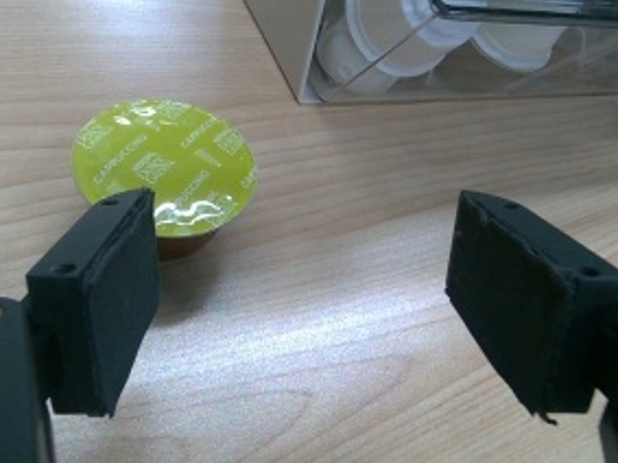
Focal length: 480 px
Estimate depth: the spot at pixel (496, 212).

9.7 centimeters

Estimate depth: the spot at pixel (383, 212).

20.3 centimeters

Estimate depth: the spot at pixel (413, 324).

17.5 centimeters

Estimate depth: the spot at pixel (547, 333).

8.0 centimeters

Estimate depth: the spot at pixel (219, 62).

22.7 centimeters

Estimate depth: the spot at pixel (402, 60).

19.0 centimeters

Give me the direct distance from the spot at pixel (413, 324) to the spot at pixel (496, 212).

8.6 centimeters

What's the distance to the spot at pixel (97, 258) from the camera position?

7.5 centimeters

